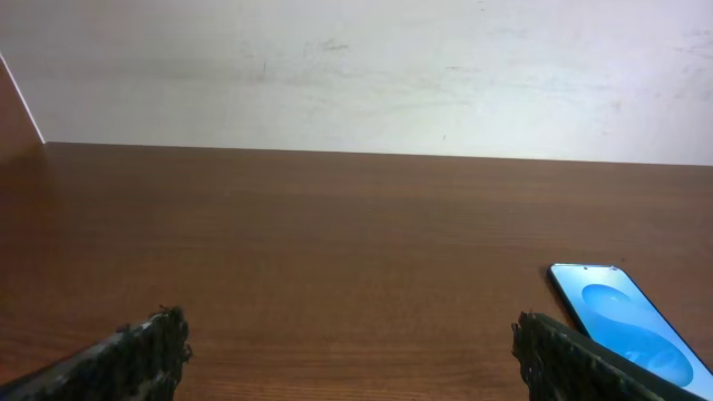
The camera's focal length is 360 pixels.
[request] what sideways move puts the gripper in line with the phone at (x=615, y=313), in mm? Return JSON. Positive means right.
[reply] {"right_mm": 228}
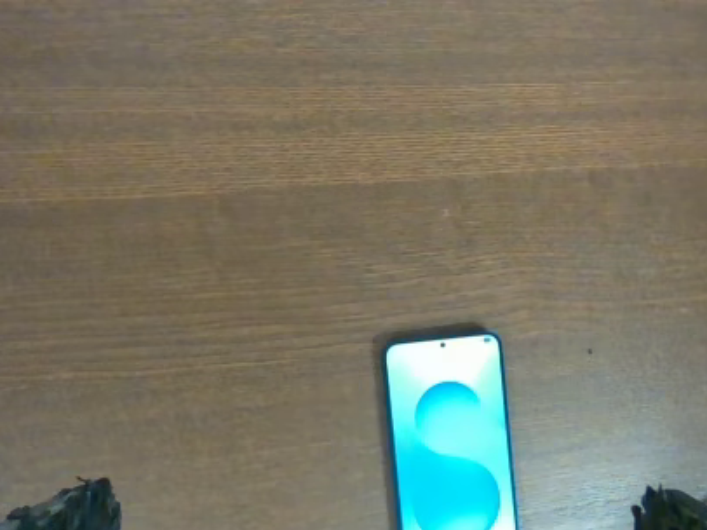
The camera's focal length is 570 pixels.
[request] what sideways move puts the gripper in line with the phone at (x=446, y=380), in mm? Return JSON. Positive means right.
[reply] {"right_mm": 37}
